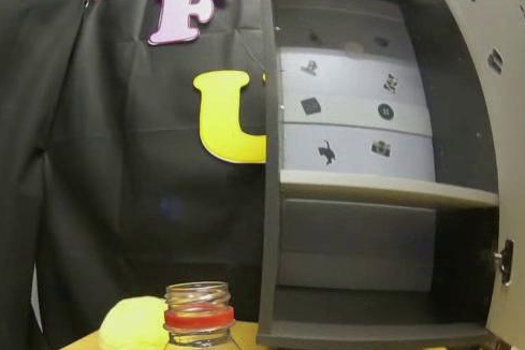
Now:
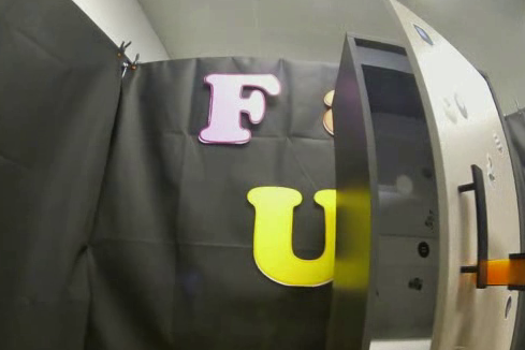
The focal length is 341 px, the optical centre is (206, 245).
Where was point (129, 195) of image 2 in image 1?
[84, 100]
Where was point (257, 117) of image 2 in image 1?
[205, 17]
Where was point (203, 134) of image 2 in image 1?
[152, 38]
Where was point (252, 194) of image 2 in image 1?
[199, 80]
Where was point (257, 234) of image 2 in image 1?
[203, 116]
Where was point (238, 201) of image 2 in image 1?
[185, 88]
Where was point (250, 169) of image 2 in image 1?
[198, 60]
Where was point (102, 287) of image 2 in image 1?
[58, 187]
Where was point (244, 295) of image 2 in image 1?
[190, 176]
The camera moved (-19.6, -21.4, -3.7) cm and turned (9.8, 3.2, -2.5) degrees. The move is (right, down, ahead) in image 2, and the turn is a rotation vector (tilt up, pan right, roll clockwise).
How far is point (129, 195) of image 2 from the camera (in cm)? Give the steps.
Match in image 1: (84, 100)
Lens distortion: too large to triangulate
Depth by eye ≈ 111.1 cm
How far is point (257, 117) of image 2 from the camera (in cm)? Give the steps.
Match in image 1: (205, 17)
Lens distortion: too large to triangulate
Depth by eye ≈ 107.4 cm
